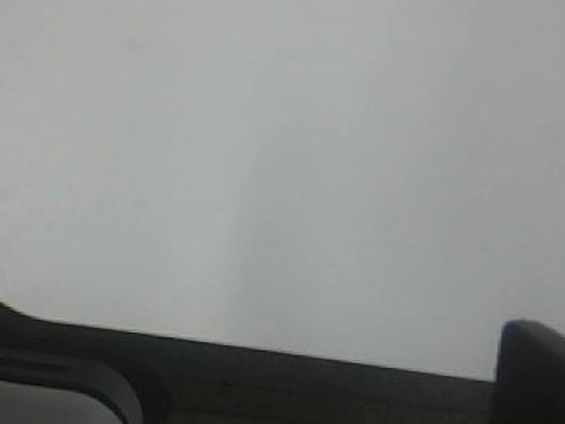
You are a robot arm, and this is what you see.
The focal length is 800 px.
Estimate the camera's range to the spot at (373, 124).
Around 323 mm
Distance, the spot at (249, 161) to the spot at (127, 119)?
Around 51 mm
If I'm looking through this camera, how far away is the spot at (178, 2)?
Around 314 mm
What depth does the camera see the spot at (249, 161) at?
Around 318 mm
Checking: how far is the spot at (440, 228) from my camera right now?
Around 326 mm
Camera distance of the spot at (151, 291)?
Around 315 mm
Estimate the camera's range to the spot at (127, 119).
Around 313 mm
